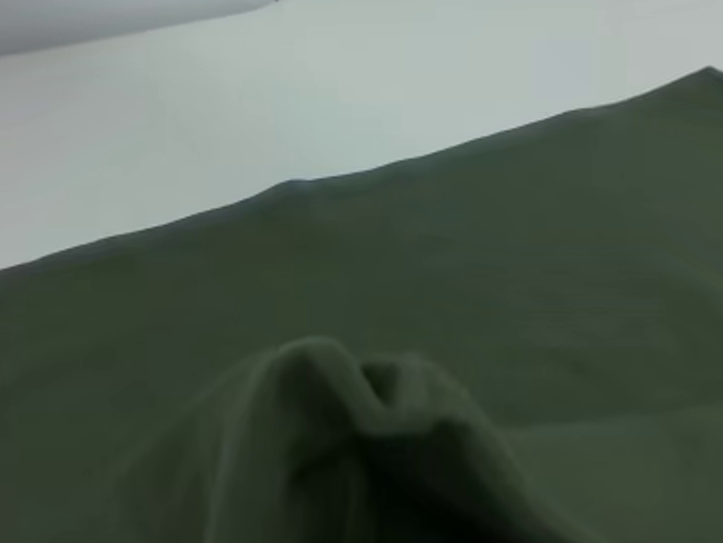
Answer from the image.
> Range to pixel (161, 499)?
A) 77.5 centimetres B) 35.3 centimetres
B)
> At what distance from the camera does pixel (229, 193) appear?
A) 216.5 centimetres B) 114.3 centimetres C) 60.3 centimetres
C)
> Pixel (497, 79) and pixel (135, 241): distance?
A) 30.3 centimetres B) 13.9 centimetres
A)
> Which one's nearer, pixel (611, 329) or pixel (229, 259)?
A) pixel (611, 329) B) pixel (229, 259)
A)
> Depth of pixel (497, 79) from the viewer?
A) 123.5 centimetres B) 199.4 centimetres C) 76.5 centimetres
C)
